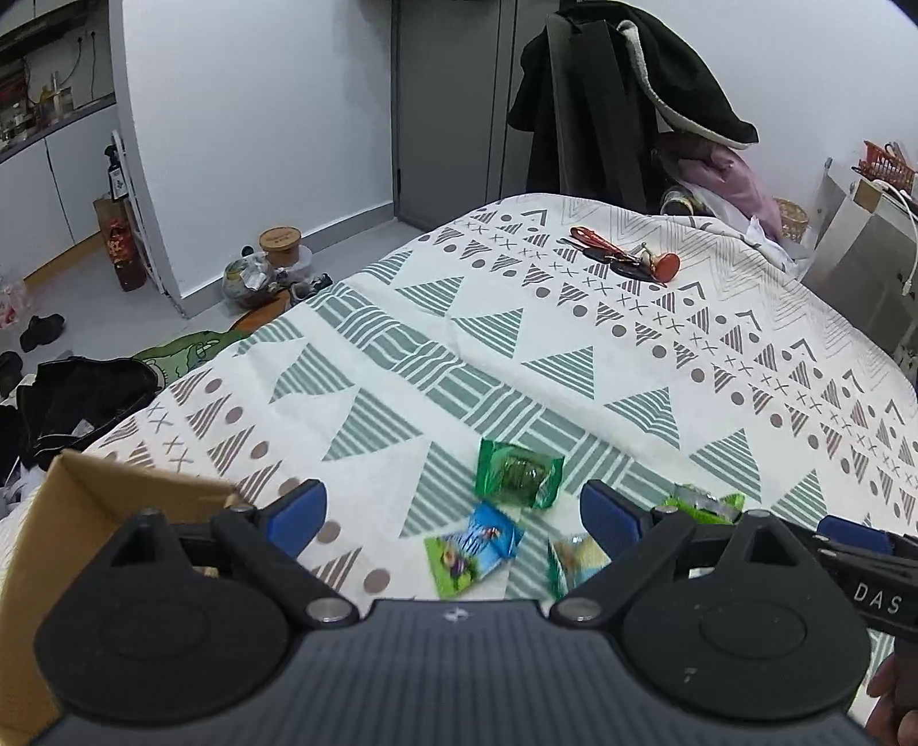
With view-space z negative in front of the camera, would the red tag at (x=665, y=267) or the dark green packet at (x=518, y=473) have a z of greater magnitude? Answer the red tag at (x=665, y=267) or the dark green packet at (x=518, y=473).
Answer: the red tag
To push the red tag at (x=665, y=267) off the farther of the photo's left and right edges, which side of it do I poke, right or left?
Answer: right
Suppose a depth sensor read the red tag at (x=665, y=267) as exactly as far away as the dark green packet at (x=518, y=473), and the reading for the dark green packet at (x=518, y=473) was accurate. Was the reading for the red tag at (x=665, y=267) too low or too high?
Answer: too low
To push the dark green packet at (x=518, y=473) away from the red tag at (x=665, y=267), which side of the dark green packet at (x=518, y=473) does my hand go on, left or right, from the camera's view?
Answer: right
